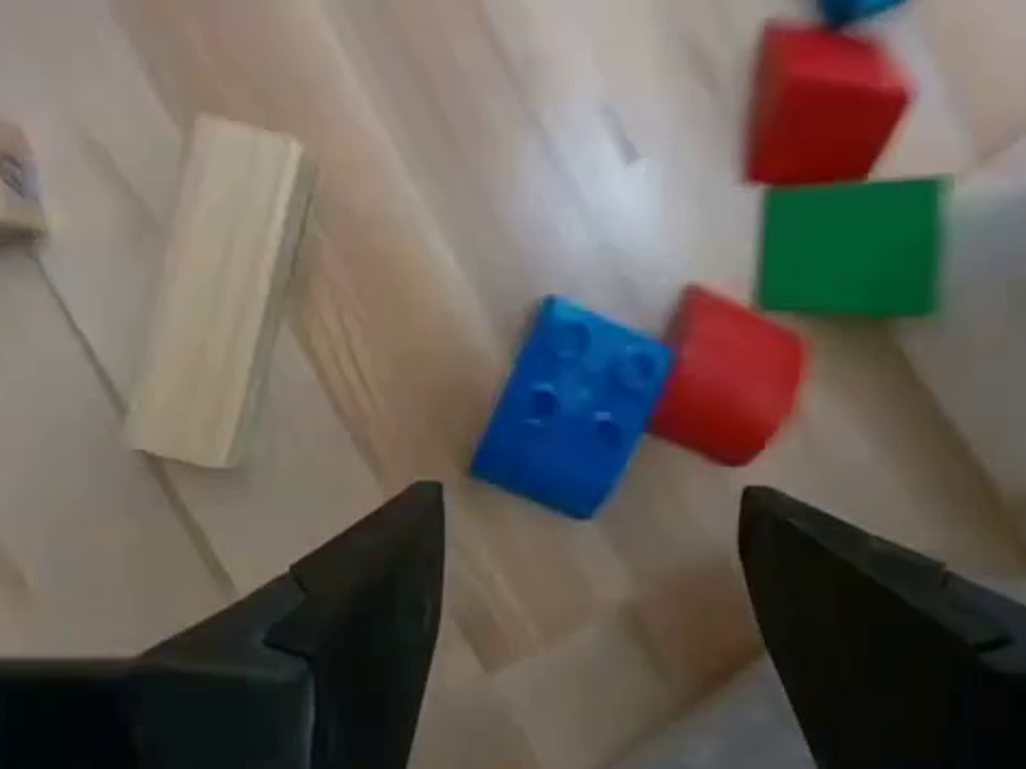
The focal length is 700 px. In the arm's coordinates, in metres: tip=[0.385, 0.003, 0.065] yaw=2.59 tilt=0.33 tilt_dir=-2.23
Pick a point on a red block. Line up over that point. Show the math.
Red block: at (726, 402)
Spot straight below the gripper: (570, 466)
Gap right in the image ≈ 0.036 m
Gap up in the image ≈ 0.014 m
Image right, in the arm's axes = (cos(yaw), sin(yaw)) = (cos(2.59), sin(2.59)) = (-0.852, 0.524)
Image up, in the arm's axes = (-sin(yaw), cos(yaw)) = (-0.524, -0.852)
Move = gap right × image right + gap up × image up = 0.036 × (-0.852, 0.524) + 0.014 × (-0.524, -0.852) = (-0.038, 0.007) m
New position = tip + move = (0.385, 0.003) + (-0.038, 0.007) = (0.347, 0.010) m
Length of the move = √((-0.038)² + 0.007²) = 0.039 m
Lined up before moving (within 0.02 m)? 0.039 ≥ 0.02, so no
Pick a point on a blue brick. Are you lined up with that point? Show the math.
Blue brick: at (582, 389)
Spot straight below the gripper: (570, 466)
Gap right in the image ≈ 0.003 m
Gap up in the image ≈ 0.017 m
Image right, in the arm's axes = (cos(yaw), sin(yaw)) = (cos(2.59), sin(2.59)) = (-0.852, 0.524)
Image up, in the arm's axes = (-sin(yaw), cos(yaw)) = (-0.524, -0.852)
Move = gap right × image right + gap up × image up = 0.003 × (-0.852, 0.524) + 0.017 × (-0.524, -0.852) = (-0.011, -0.013) m
New position = tip + move = (0.385, 0.003) + (-0.011, -0.013) = (0.374, -0.010) m
Length of the move = √((-0.011)² + (-0.013)²) = 0.017 m
Lined up (within 0.02 m)? 0.017 < 0.02, so yes
